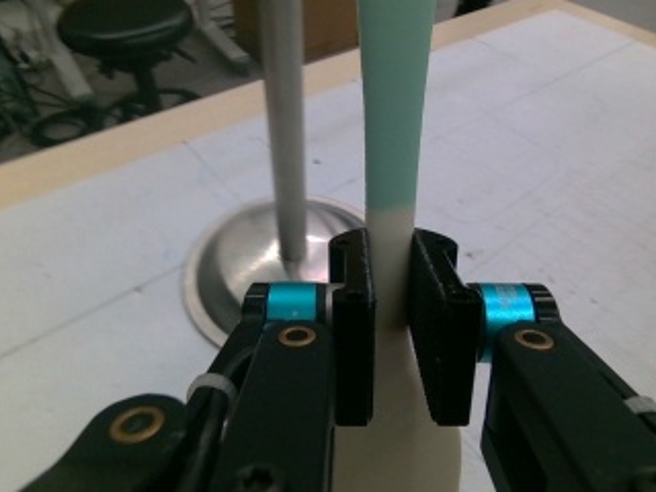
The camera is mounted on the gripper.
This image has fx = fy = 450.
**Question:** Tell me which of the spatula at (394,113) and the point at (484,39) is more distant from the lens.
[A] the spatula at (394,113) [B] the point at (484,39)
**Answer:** [B] the point at (484,39)

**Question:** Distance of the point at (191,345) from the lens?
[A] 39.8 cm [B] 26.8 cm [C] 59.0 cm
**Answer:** [B] 26.8 cm

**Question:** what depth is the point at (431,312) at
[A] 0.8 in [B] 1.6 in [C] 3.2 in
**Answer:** [C] 3.2 in

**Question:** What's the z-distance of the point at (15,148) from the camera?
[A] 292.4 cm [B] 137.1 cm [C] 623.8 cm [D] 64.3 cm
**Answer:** [B] 137.1 cm

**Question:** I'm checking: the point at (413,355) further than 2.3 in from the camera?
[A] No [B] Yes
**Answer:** [B] Yes

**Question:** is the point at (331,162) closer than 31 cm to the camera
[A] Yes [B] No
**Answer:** [B] No

